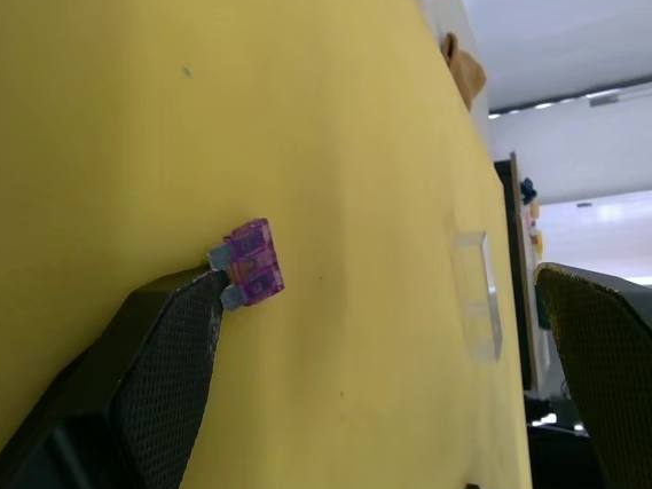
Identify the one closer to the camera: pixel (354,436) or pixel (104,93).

Going with pixel (104,93).

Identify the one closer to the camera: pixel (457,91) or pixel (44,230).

Going with pixel (44,230).

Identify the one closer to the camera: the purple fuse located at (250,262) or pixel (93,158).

Going with pixel (93,158).

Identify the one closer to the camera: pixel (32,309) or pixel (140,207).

Going with pixel (32,309).

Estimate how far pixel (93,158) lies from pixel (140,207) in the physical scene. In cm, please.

approx 1.3 centimeters

